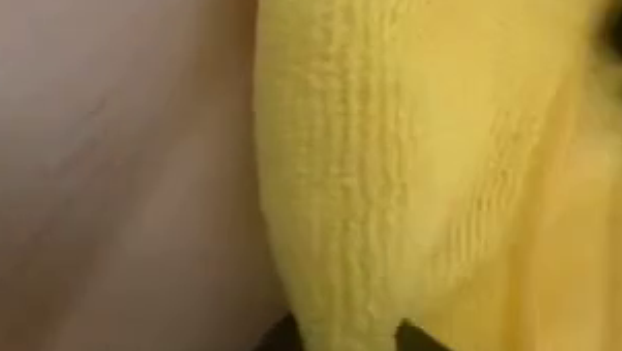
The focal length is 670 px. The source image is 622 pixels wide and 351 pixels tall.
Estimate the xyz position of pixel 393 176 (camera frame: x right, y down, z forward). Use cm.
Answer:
(1.2, 0.0, 10.0)

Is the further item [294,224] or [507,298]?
[507,298]

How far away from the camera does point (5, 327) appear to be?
0.269 feet

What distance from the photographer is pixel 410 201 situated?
0.337 ft

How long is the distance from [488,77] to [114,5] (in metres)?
0.063

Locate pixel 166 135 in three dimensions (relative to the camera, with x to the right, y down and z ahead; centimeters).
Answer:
(-2.0, -0.5, 9.3)

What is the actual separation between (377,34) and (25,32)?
48mm

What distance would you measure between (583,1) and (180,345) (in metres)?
0.095

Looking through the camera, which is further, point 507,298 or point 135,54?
point 507,298

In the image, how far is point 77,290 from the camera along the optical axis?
0.284 ft

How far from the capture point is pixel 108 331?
0.089 metres

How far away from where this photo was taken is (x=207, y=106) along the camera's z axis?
3.80 inches

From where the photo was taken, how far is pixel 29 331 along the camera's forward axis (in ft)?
0.274

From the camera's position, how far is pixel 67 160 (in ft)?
0.282

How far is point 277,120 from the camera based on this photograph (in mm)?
97

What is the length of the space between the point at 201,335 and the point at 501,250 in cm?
5.6

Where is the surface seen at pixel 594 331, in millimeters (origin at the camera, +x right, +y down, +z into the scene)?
(55, 31, 131)

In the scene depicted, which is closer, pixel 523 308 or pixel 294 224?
pixel 294 224

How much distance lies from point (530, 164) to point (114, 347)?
0.078 metres

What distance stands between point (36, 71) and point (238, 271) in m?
0.039

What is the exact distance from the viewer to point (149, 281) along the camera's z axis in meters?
0.092
